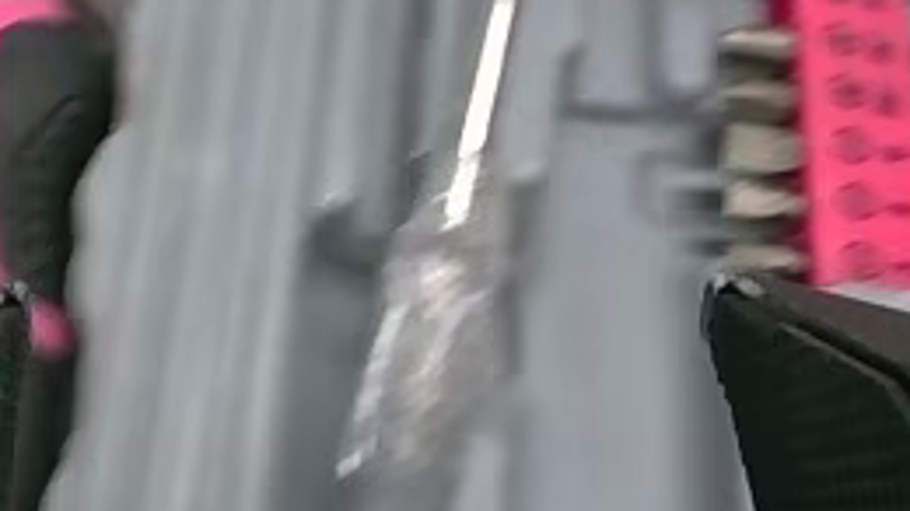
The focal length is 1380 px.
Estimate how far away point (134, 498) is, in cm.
14.1
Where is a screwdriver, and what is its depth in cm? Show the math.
Position in the image: (435, 355)
Edge pixels: (369, 354), (495, 384)
Apparent span = √((495 - 369)² + (384 - 354)²) = 130 px
True span ≈ 1.4 cm
Distance = focal length · true span / apparent span = 1380 · 1.4 / 130 = 14.9 cm
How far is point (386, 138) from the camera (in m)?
0.16
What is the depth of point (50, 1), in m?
0.17
